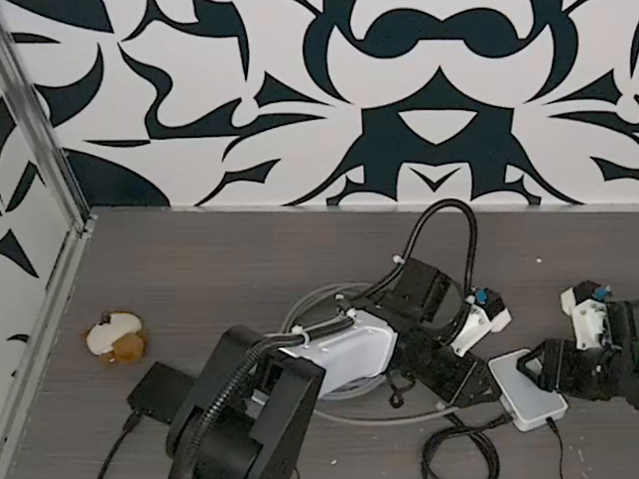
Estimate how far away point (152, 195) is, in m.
1.258
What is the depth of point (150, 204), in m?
1.277
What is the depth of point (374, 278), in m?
1.149
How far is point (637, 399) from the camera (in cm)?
79.6
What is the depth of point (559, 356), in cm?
92.4
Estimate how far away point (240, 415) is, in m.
0.617
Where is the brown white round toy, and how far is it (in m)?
(120, 338), 1.040 m
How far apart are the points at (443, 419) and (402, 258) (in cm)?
23.5
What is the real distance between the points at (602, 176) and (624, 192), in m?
0.053
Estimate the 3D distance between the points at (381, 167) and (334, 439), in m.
0.480
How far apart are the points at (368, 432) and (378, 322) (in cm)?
24.3
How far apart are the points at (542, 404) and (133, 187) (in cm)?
75.2
